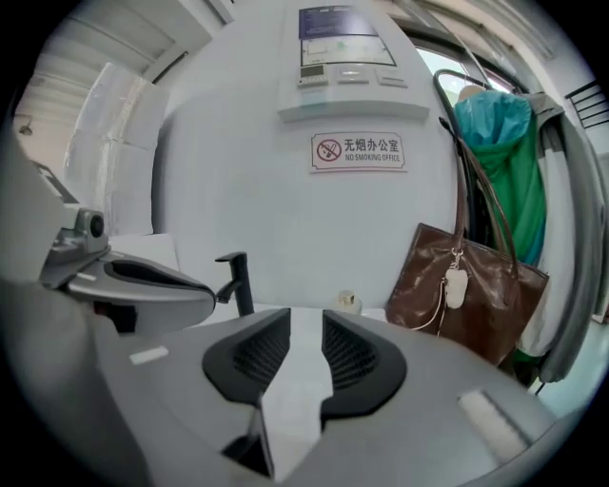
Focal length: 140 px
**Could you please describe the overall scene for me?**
This is a wide, fisheye view of what looks like an office, with a gripper's dark-padded jaws in the foreground. A pale wall ahead carries a sign in Chinese and English, with a display board above it. On the right, a brown bag hangs alongside green and grey fabric items, and there is a tall white object on the left.

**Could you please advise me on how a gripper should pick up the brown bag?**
Grasp it by its handles and lift slowly, so that the bag stays balanced and its hanging charm doesn't snag.

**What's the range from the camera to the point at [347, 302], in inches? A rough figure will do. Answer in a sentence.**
Looking through the camera, the point at [347, 302] is about 11 in away.

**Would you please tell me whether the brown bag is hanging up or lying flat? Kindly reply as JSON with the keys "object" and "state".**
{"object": "brown bag", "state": "hanging up"}

